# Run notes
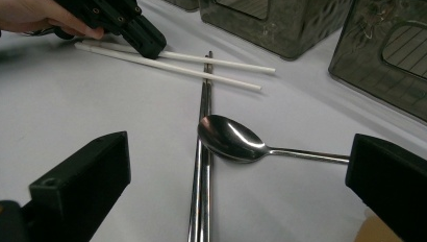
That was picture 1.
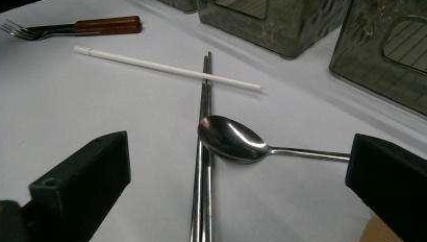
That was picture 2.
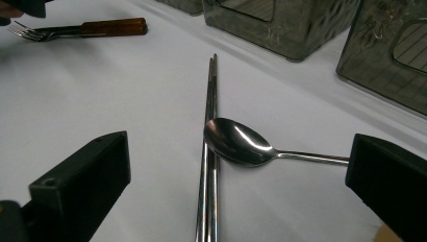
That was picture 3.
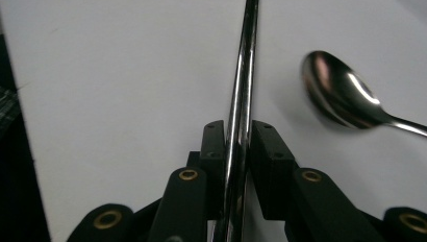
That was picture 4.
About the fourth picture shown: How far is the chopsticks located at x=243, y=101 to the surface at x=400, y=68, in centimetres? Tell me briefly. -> Somewhere around 9 centimeters.
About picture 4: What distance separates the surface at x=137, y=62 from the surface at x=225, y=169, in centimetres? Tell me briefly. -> Somewhere around 9 centimeters.
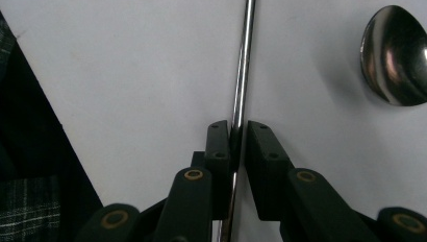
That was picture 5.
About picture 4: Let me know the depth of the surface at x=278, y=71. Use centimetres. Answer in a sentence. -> It's 13 centimeters away.
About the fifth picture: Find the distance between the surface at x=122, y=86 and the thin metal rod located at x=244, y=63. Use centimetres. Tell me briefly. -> About 6 centimeters.
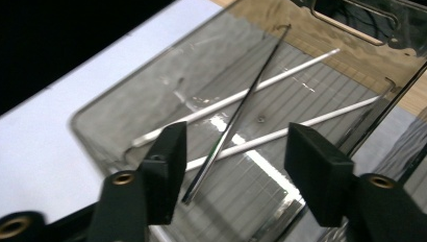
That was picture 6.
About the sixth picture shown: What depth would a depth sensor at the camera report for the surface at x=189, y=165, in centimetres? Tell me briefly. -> Maybe 21 centimeters.
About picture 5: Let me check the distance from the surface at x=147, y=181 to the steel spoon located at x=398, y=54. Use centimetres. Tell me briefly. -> Looks like 12 centimeters.
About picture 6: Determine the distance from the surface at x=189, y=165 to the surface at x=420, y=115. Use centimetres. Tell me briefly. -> Roughly 22 centimeters.
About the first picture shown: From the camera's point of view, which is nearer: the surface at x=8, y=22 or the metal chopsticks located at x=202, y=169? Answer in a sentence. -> The metal chopsticks located at x=202, y=169 are closer.
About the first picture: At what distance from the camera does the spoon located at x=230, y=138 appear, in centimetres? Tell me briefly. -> 16 centimeters from the camera.
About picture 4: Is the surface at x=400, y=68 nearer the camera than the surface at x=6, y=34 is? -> yep
